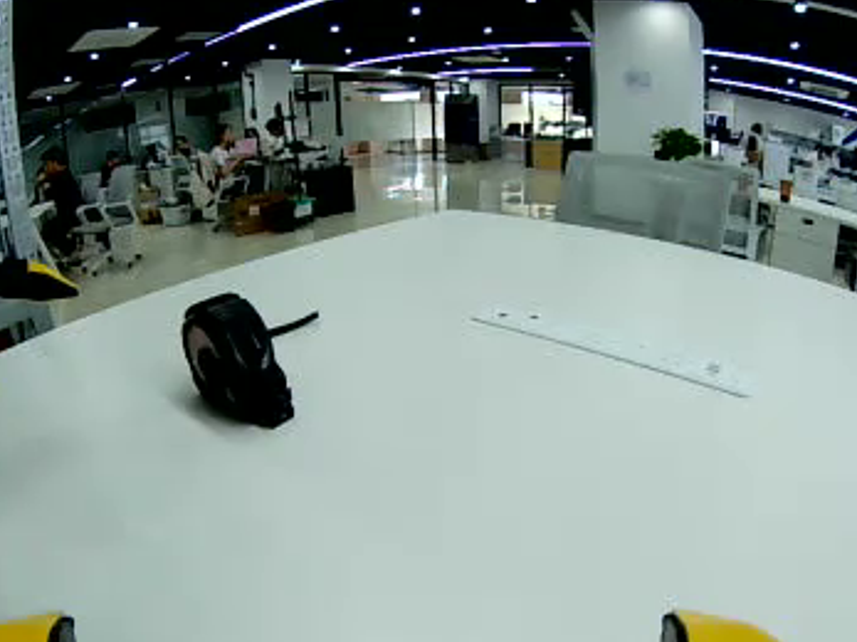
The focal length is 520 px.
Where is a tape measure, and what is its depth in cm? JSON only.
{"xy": [238, 359], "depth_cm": 36.9}
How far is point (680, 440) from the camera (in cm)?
33.1
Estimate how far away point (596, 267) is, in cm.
72.7
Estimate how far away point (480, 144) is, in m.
5.065
